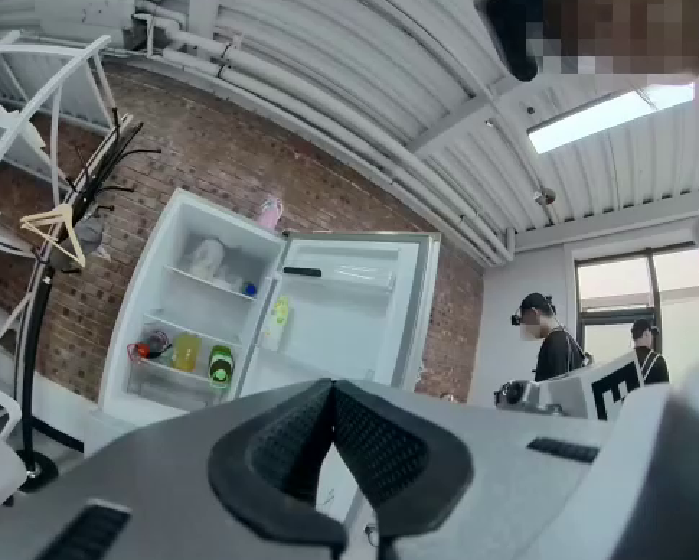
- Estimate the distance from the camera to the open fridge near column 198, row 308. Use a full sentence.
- The distance between the lens and the open fridge near column 198, row 308 is 95.4 centimeters.
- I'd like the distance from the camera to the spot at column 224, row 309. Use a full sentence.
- The spot at column 224, row 309 appears at a camera distance of 102.6 centimeters.
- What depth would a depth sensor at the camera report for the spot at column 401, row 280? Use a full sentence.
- The distance between the lens and the spot at column 401, row 280 is 52.5 centimeters.
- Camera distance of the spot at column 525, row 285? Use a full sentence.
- Along the camera's viewing axis, the spot at column 525, row 285 is 231.8 centimeters out.
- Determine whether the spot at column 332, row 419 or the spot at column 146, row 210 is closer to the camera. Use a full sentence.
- The spot at column 332, row 419 and the spot at column 146, row 210 differ in depth, and the closer of them is the spot at column 332, row 419.
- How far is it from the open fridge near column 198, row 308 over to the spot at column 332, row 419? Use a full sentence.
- The spot at column 332, row 419 lies at a distance from the open fridge near column 198, row 308 of about 114.5 centimeters.
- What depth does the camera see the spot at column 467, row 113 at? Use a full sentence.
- The spot at column 467, row 113 has a depth from the camera of 121.0 centimeters.
